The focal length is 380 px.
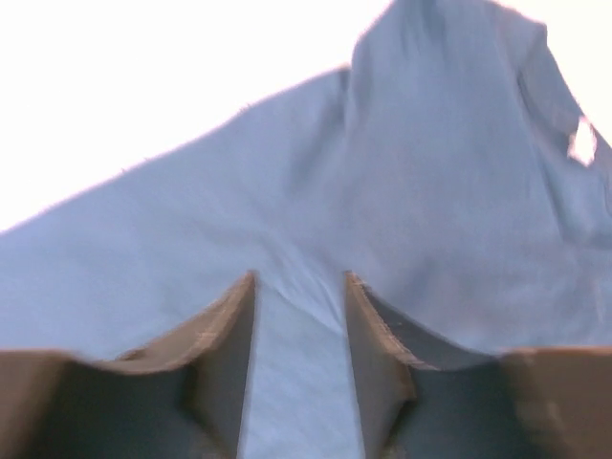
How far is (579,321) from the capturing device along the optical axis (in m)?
0.241

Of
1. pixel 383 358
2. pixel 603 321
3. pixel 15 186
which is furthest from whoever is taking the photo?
pixel 15 186

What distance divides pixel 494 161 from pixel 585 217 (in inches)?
2.70

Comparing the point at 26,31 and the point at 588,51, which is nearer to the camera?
the point at 588,51

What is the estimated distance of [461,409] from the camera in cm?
3.9

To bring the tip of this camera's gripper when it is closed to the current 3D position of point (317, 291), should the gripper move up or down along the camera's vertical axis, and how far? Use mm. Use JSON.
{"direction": "down", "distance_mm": 23}

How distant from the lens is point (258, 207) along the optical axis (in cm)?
28.0

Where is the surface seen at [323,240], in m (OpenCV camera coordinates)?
(0.014, 0.007, 0.271)

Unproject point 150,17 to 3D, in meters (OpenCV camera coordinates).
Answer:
(-0.127, -0.176, 0.306)

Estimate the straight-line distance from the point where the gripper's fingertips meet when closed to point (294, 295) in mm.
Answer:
125

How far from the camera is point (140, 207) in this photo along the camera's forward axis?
0.968 feet

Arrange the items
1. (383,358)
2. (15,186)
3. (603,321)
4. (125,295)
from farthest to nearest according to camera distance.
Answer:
(15,186) → (125,295) → (603,321) → (383,358)

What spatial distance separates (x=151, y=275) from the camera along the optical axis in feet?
0.949

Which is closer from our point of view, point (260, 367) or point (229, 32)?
point (260, 367)

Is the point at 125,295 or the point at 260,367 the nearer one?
the point at 260,367

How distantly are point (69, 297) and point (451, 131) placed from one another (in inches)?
12.64

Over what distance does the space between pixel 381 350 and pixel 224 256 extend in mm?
219

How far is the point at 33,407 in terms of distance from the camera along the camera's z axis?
3.1cm

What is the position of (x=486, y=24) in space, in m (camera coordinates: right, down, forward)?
(0.130, -0.147, 0.264)

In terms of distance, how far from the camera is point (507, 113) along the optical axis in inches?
10.14

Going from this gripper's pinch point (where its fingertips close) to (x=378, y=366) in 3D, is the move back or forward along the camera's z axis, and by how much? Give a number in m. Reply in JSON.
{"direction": "back", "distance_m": 0.083}

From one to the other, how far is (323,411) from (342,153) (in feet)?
0.607

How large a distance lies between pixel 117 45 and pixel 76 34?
1.59 inches

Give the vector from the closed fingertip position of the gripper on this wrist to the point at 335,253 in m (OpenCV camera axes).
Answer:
(0.024, -0.004, 0.120)

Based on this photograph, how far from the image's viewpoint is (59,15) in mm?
304

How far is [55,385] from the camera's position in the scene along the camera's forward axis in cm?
3.2

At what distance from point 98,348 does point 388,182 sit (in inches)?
10.13
